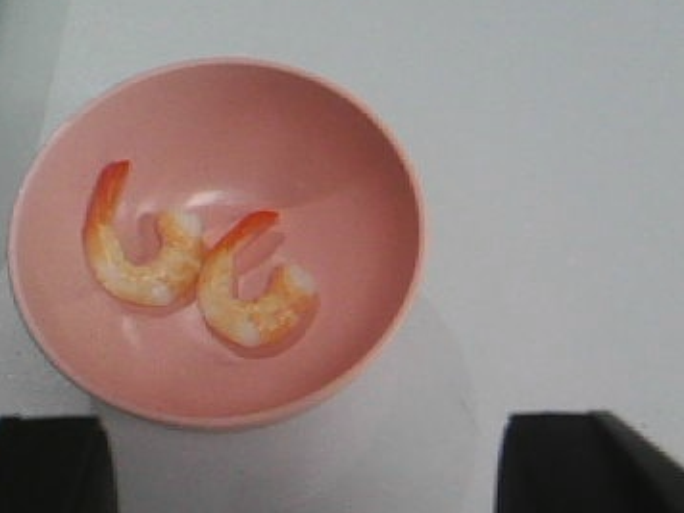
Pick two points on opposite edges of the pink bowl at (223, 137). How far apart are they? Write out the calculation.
True size ≈ 13.2 cm
Edges: (10, 244), (423, 244)
Size in pixels = 423 − 10 = 413 px
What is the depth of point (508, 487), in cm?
10.5
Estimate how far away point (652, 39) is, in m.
0.41
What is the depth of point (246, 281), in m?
0.35
